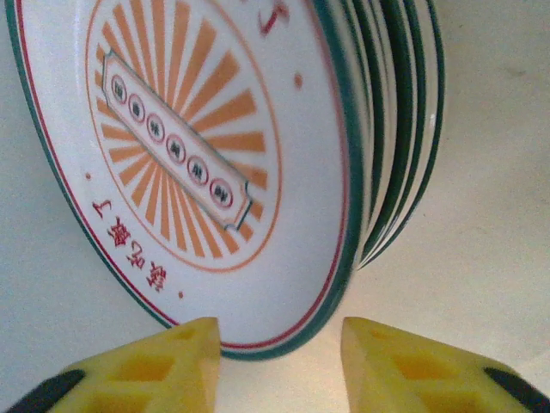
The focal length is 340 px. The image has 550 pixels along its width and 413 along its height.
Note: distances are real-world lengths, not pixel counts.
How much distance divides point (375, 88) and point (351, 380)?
0.239ft

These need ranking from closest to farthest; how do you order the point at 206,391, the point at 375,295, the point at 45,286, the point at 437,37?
the point at 206,391
the point at 437,37
the point at 375,295
the point at 45,286

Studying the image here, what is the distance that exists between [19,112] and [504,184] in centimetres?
41.2

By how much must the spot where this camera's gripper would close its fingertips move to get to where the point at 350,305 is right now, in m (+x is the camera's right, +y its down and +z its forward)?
(0.038, 0.016, 0.085)

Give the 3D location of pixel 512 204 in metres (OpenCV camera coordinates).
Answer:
(0.085, -0.002, 0.119)

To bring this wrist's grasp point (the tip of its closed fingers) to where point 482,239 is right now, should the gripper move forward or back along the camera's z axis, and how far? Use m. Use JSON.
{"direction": "forward", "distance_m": 0.036}

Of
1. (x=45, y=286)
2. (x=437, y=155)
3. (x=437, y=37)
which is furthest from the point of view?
(x=45, y=286)

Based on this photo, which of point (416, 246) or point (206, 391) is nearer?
point (206, 391)

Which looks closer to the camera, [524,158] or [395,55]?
[395,55]

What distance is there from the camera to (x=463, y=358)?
0.066m

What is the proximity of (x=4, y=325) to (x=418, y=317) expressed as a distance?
0.474m

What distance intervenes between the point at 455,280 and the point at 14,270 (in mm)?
462

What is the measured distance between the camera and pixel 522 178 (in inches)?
4.50

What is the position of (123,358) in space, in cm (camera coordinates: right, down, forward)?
(-3.2, 3.1, 6.9)

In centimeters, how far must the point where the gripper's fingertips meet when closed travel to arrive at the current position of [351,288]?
8.8

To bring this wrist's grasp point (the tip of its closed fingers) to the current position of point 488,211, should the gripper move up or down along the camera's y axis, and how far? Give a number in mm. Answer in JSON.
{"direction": "up", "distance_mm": 34}

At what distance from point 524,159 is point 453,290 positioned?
6.1 cm

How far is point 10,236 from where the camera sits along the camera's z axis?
390 mm

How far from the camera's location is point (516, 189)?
4.59 inches

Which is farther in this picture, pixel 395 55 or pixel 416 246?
pixel 416 246

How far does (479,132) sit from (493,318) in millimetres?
78

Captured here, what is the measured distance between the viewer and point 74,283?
1.232 feet

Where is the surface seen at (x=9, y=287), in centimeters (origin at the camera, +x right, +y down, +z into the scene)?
(-31.9, 9.3, 39.7)

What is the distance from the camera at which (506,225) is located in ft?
0.403

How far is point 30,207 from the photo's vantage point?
37.1 centimetres

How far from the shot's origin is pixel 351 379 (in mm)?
83

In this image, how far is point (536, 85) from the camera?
103 millimetres
